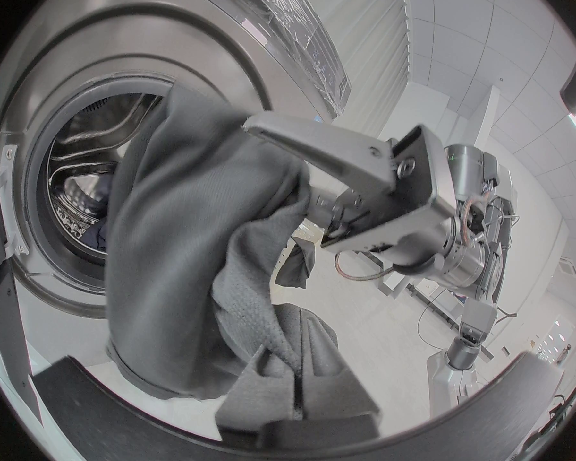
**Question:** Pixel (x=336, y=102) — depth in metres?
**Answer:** Seen from the camera, pixel (x=336, y=102) lies at a depth of 0.27 m.

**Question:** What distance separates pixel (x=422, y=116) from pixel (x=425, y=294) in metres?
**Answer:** In the real scene, pixel (x=422, y=116) and pixel (x=425, y=294) are separated by 2.65 m, point to point.

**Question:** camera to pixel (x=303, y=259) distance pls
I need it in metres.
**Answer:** Judging by eye, pixel (x=303, y=259) is 0.61 m from the camera.

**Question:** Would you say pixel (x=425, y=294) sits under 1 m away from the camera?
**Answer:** Nope

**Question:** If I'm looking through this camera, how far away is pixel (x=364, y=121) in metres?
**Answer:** The distance between the lens and pixel (x=364, y=121) is 1.49 m.

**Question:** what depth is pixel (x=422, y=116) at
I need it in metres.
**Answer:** Pixel (x=422, y=116) is at a depth of 1.71 m.

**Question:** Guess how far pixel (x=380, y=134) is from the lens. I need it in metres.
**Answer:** Pixel (x=380, y=134) sits 2.04 m from the camera.

